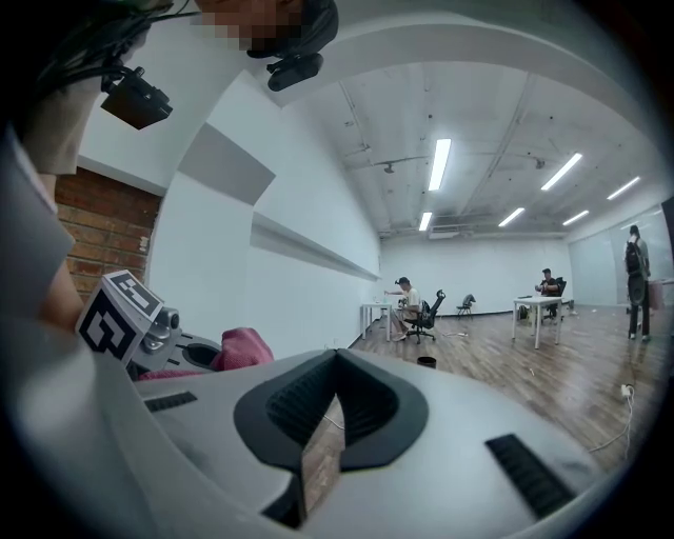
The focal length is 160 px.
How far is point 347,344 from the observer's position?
2.350 m

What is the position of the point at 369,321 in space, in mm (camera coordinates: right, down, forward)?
(798, 1266, 3639)

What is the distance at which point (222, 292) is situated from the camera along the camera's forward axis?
57.6 centimetres

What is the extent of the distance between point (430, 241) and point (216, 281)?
546.4cm

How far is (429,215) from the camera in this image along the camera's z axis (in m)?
3.371

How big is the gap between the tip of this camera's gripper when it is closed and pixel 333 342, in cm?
203.2

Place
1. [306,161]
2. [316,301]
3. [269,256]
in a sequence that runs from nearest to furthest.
1. [269,256]
2. [306,161]
3. [316,301]

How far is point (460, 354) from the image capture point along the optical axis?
6.163 feet

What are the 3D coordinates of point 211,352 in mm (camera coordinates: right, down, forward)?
(-159, 107, 158)

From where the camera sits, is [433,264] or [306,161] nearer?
[306,161]

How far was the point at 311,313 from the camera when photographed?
1.533 m

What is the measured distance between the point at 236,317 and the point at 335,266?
5.295 ft

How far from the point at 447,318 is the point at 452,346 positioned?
2382mm

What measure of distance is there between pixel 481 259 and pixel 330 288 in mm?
5047

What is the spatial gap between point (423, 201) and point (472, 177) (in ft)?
4.241

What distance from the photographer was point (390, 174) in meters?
2.711

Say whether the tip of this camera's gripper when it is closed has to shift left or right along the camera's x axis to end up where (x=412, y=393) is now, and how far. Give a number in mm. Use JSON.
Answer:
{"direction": "right", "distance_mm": 37}

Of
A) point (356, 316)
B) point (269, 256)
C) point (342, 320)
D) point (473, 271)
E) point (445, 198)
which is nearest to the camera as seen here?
point (269, 256)

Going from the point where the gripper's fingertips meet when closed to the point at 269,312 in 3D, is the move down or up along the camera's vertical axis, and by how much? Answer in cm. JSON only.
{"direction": "down", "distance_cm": 25.2}

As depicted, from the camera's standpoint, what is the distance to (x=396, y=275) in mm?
4841

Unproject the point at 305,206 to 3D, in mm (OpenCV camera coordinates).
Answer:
(-247, -515, 1262)

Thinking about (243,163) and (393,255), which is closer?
(243,163)

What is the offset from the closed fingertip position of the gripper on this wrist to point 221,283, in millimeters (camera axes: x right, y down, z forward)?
(-466, 10, 470)

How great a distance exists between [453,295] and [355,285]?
3395 millimetres

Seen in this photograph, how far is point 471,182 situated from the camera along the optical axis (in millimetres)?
2593

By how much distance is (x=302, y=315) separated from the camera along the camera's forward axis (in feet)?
4.606

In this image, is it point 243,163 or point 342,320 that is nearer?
point 243,163
